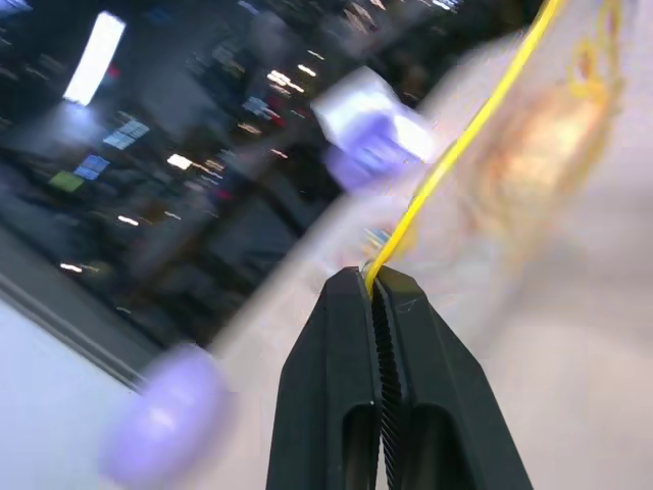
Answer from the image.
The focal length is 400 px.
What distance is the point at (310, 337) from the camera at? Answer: 7.3 centimetres
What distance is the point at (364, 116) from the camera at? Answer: 54.0 centimetres
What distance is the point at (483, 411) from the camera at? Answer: 6.0 centimetres
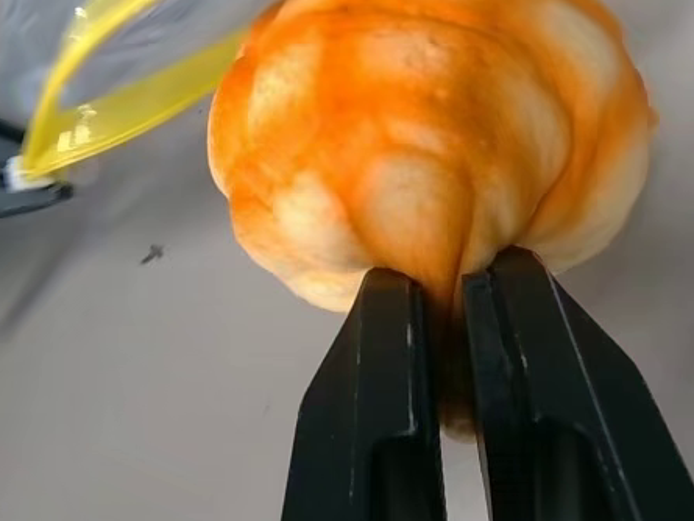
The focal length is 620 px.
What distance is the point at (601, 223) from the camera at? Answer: 9.6 centimetres
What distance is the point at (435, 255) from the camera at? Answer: 7.7 centimetres
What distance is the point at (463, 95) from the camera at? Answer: 7.5 centimetres
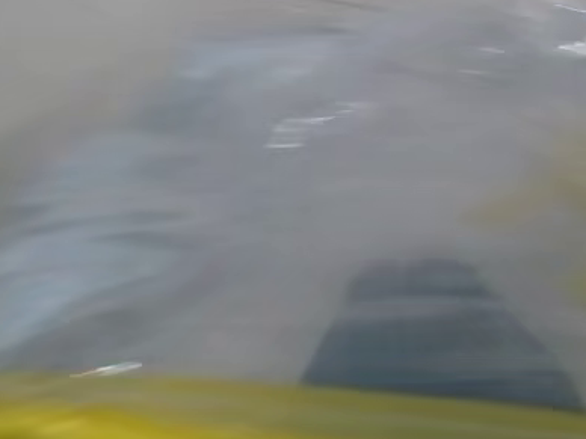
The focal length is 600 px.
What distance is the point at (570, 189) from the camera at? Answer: 15.1 centimetres
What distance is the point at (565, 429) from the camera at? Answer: 11.0 centimetres
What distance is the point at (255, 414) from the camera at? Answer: 13.6 centimetres
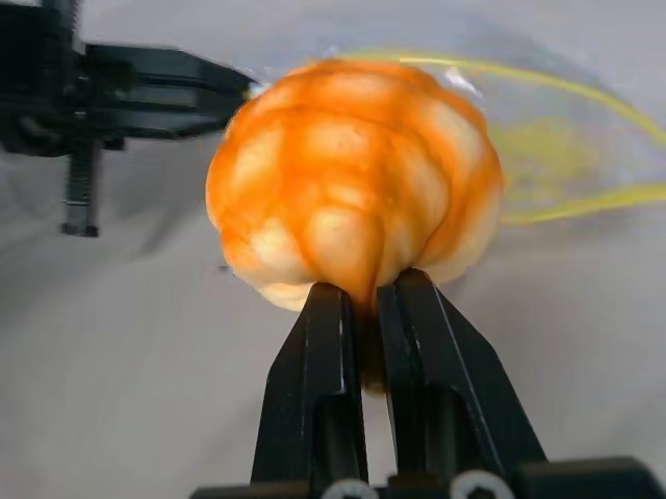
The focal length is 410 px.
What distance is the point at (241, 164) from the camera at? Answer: 8.8 centimetres
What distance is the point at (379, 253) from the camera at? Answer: 7.7 centimetres
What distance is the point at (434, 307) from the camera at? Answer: 7.2 centimetres
